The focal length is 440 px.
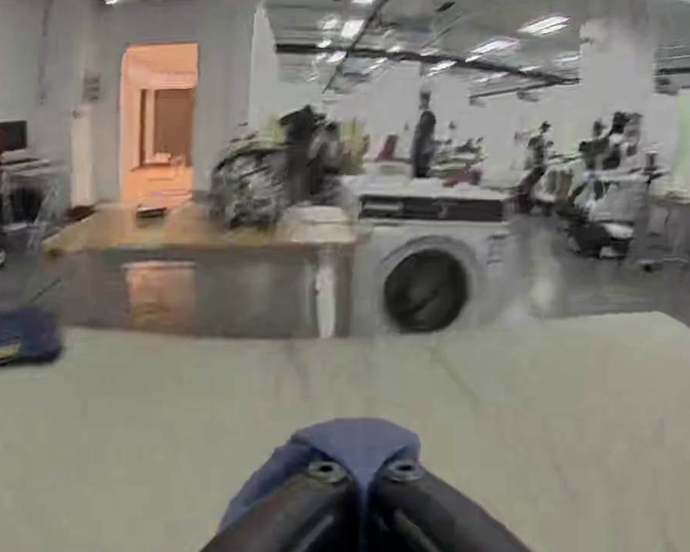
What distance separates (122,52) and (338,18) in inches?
154.78

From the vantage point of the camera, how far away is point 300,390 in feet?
2.663

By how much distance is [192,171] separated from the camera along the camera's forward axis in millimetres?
6017

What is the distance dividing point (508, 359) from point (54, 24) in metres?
6.548

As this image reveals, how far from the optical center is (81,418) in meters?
0.638

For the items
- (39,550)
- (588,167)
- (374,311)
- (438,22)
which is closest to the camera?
(39,550)

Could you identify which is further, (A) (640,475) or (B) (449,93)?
(B) (449,93)

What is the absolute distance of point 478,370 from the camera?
35.20 inches

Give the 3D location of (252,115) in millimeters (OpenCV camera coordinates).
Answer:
(-1435, -2439, 6293)

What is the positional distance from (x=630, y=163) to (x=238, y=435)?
463.3 centimetres

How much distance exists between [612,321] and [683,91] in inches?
206.78

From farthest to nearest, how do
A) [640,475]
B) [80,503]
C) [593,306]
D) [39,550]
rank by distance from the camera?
[593,306]
[640,475]
[80,503]
[39,550]

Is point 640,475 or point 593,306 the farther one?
point 593,306

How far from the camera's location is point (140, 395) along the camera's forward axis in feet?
2.425

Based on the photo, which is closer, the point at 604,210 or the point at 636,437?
the point at 636,437

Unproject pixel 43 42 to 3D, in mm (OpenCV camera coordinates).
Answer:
(-4129, -3077, 4419)

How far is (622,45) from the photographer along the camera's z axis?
5.311 m

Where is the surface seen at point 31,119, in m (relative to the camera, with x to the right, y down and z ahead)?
(-4.305, -2.061, 4.698)

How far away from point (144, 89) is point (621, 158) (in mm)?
6550

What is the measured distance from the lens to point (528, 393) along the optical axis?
31.54 inches

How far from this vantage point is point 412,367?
911mm

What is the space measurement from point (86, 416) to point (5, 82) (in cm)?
587.5

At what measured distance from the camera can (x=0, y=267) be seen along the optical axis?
2.977 m
